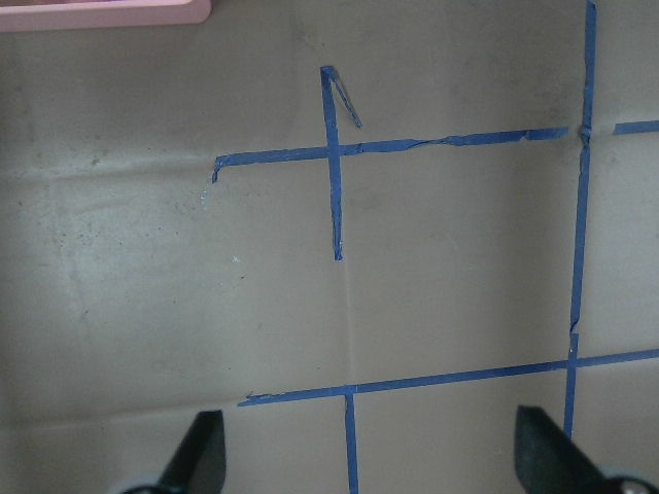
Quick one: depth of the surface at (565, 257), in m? 0.477
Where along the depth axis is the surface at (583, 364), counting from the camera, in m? 0.510
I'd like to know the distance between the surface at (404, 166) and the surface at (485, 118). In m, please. 0.085
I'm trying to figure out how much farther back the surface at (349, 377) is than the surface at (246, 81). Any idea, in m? 0.079
